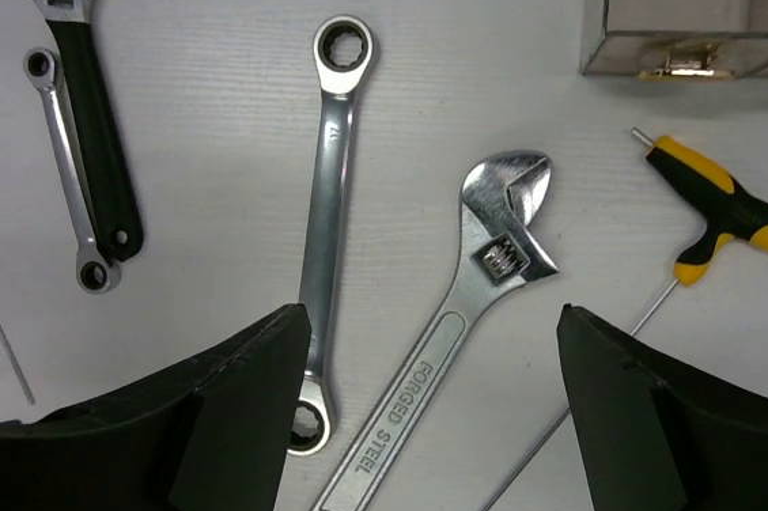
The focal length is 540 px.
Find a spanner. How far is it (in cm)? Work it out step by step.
Location: (343, 80)
Edges: (320, 449), (346, 16)
Size in pixels = sqrt((346 - 320)^2 + (449 - 16)^2) = 434 px
Physical size ≈ 22.5 cm
Depth = focal length * physical size / size in pixels = 540 * 22.5 / 434 = 28.0 cm
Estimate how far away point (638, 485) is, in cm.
9.0
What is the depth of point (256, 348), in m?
0.11
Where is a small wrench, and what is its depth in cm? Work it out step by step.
Location: (98, 275)
Edges: (32, 51), (103, 291)
Size in pixels = sqrt((103 - 32)^2 + (291 - 51)^2) = 250 px
Physical size ≈ 13.7 cm
Depth = focal length * physical size / size in pixels = 540 * 13.7 / 250 = 29.6 cm
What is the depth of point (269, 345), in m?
0.12
